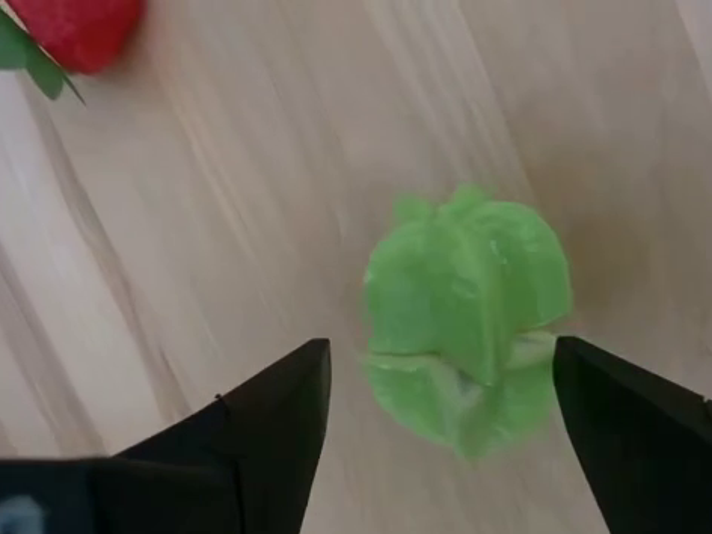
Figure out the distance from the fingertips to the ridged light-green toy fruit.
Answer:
0.021 meters
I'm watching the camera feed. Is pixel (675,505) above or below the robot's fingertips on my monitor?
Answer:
below
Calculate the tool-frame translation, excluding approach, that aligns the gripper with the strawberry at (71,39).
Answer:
left: 0.102 meters, up: 0.070 meters
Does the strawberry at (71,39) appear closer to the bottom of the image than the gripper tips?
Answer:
no
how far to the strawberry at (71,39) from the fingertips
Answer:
0.136 meters
